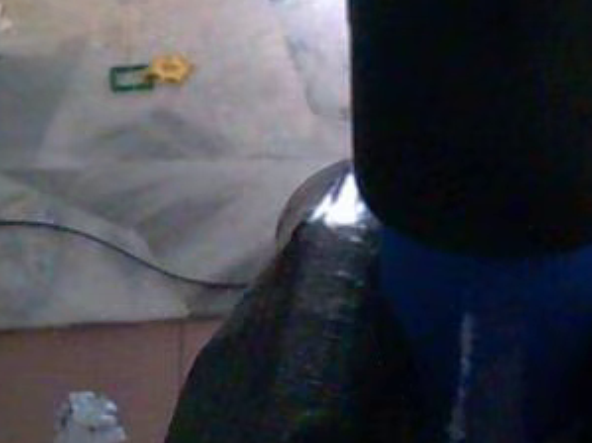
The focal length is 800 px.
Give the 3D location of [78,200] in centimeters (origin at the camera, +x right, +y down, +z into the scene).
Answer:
(-31.9, -3.4, 125.9)

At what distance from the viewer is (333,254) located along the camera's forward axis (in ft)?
0.23

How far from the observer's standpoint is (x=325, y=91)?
1462 mm

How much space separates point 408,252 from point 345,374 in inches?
0.41

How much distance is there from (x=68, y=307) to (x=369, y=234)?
1.09 meters

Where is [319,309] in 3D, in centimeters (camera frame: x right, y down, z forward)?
(0.2, 0.7, 6.5)

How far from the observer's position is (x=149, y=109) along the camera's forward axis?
1419 millimetres

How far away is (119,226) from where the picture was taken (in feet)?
4.01

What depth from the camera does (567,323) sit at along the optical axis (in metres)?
0.06

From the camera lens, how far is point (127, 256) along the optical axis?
3.869ft

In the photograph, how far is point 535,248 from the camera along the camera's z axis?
5.8 cm

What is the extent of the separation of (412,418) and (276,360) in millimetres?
17

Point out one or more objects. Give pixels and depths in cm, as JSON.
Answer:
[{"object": "blue handle", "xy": [486, 400], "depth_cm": 6.9}]

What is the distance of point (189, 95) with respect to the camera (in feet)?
4.75
